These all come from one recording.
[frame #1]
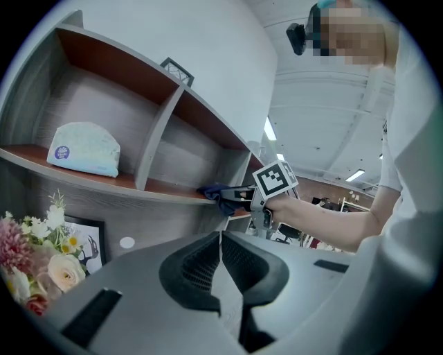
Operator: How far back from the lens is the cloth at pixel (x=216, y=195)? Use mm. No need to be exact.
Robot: 315 millimetres.
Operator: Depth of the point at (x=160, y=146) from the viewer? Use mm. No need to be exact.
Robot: 272 millimetres.
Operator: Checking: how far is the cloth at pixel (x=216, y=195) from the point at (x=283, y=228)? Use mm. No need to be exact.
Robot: 2599 millimetres.
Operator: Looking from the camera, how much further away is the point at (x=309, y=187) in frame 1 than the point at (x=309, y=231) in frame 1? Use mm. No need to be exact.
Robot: 3758 millimetres.
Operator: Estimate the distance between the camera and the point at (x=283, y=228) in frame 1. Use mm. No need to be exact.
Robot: 2123 millimetres.
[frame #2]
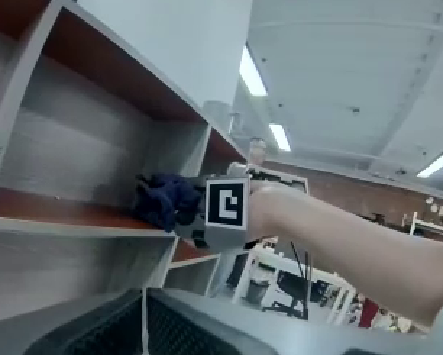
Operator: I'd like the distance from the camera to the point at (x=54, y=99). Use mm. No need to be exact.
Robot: 247 millimetres.
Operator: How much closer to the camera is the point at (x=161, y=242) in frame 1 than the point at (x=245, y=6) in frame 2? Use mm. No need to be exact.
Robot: 466 millimetres.
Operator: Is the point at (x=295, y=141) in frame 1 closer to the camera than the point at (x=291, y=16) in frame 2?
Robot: No.
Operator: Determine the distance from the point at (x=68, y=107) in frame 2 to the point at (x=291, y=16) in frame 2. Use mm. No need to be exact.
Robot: 2329 millimetres.
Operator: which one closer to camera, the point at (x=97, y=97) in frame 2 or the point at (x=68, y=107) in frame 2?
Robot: The point at (x=68, y=107) in frame 2.
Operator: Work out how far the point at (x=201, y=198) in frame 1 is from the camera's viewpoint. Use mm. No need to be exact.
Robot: 272 millimetres.
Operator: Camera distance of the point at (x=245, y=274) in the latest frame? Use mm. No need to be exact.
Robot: 2675 millimetres.
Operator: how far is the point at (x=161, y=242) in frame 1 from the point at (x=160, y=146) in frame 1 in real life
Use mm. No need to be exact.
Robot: 348 millimetres.
